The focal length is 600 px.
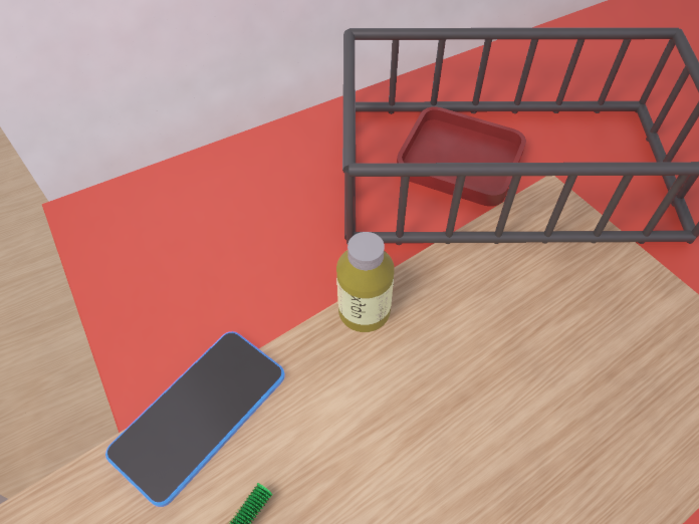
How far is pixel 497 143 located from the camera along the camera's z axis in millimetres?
699

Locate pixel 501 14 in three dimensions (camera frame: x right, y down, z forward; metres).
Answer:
(0.241, -0.392, 0.952)

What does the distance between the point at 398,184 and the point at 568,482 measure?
1.145 ft

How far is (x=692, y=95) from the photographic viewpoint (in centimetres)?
75.0

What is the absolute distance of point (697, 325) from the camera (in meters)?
0.559

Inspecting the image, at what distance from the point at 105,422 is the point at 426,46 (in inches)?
42.10

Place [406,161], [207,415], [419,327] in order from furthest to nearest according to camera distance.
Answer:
[406,161] → [419,327] → [207,415]

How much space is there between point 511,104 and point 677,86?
176 mm

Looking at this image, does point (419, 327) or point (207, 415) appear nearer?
point (207, 415)

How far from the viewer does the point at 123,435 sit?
496 millimetres

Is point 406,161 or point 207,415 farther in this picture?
point 406,161

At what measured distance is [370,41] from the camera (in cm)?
86.3

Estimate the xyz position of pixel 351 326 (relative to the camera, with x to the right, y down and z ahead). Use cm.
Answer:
(0.2, 6.1, 55.7)

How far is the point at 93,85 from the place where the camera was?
0.709 m

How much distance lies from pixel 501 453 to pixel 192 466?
0.833 feet

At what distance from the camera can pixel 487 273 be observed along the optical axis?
1.954 feet

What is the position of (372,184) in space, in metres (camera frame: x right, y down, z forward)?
(0.025, -0.087, 0.668)

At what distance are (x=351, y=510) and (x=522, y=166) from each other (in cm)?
32.5

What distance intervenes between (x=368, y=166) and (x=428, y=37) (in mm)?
206

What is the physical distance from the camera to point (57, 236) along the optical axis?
2.064 feet

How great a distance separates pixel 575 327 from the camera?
1.835 feet

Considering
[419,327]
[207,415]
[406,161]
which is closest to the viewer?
[207,415]
